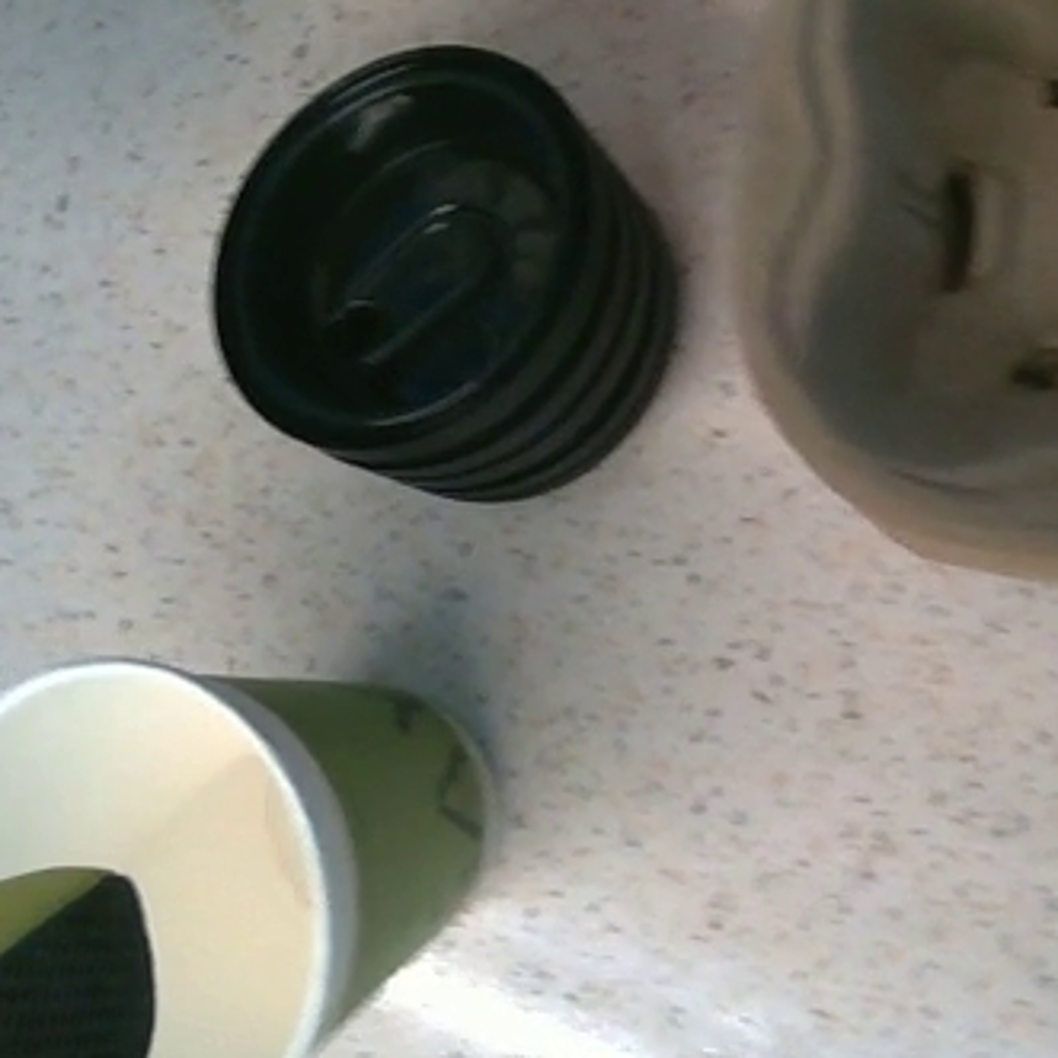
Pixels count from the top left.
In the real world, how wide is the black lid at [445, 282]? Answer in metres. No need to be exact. 0.10
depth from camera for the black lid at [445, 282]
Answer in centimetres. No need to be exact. 27
